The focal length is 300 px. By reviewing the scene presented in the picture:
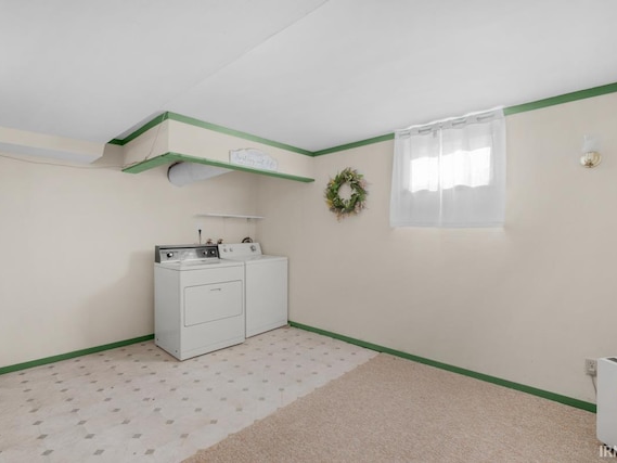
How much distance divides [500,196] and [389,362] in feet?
6.22

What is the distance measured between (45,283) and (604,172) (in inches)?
195

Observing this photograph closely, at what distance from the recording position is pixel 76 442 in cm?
187

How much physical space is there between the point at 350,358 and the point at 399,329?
61cm

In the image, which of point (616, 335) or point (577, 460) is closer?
point (577, 460)

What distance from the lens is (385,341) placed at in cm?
340

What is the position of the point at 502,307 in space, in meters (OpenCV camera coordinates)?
(1.67, 0.66, 2.69)

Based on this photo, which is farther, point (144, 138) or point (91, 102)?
point (144, 138)

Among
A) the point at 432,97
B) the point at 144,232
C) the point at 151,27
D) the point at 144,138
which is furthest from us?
the point at 144,232

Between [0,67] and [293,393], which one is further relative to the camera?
[293,393]

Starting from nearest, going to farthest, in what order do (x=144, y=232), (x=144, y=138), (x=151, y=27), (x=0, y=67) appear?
(x=151, y=27) → (x=0, y=67) → (x=144, y=138) → (x=144, y=232)

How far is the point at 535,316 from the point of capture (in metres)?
2.54

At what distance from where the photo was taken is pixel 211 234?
428 cm

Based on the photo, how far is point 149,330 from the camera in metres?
3.69

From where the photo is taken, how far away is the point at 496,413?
2.28 metres

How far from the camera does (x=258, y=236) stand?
4.81 meters

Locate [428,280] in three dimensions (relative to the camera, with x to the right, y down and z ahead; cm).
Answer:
(121, 49, 310)

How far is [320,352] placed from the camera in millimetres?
3385

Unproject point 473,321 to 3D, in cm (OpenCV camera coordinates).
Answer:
(151, 83, 284)

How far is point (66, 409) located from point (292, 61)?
296 cm

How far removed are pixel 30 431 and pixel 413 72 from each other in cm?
351

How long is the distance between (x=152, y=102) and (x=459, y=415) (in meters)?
3.17

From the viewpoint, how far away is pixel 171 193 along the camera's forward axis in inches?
152
